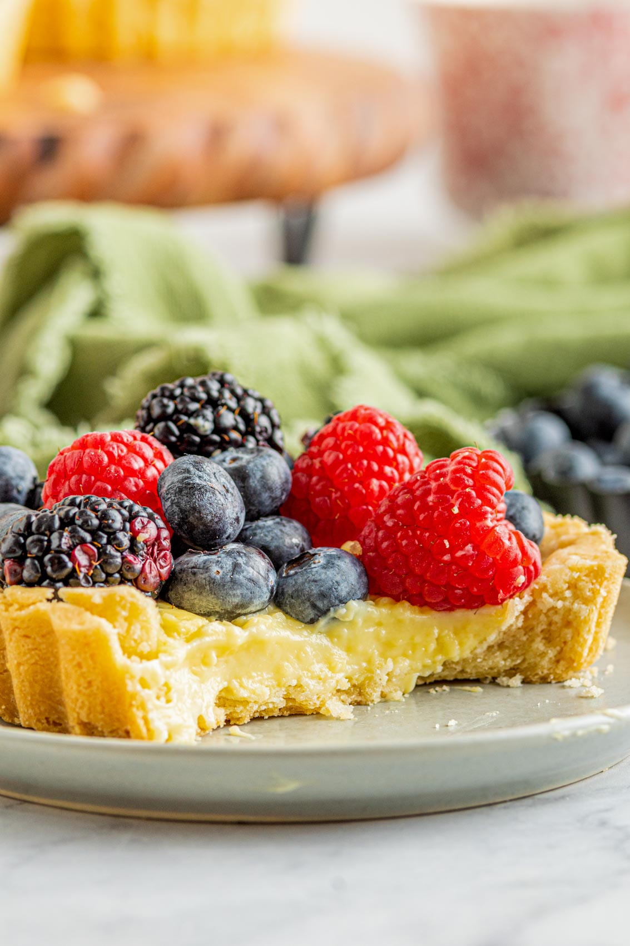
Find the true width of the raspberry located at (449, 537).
2.2 cm

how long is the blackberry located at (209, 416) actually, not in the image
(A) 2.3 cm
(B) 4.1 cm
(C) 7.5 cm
(A) 2.3 cm

